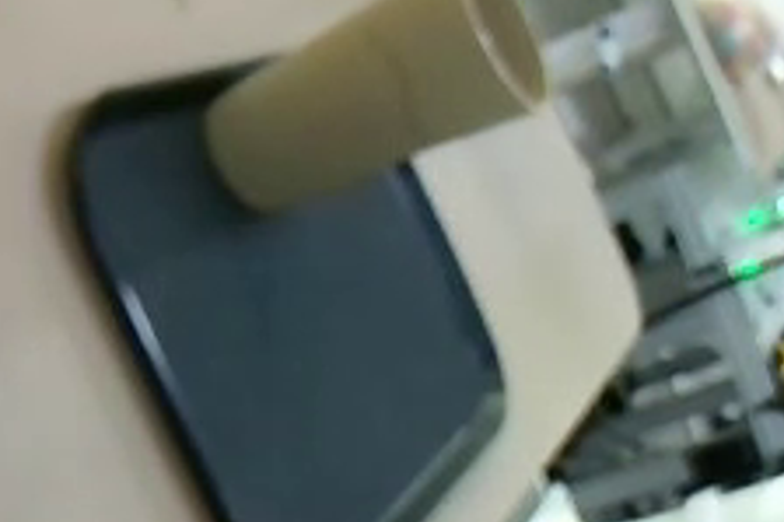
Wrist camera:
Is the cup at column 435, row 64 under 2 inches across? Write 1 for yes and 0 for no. 0
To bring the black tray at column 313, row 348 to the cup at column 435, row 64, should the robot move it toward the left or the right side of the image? Right.
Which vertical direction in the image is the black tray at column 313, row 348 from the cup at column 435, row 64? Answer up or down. Down.
